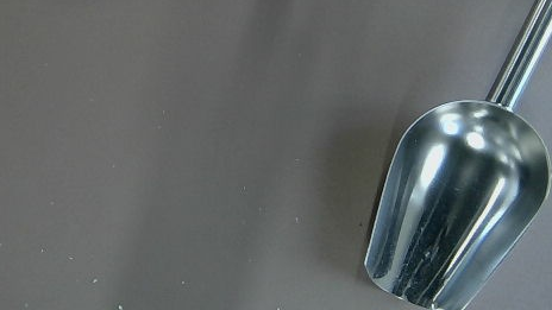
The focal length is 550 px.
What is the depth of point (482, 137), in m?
0.36
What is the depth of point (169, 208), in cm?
40.1
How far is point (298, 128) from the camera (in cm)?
40.2
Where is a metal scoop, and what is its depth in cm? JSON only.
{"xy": [466, 182], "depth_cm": 36.4}
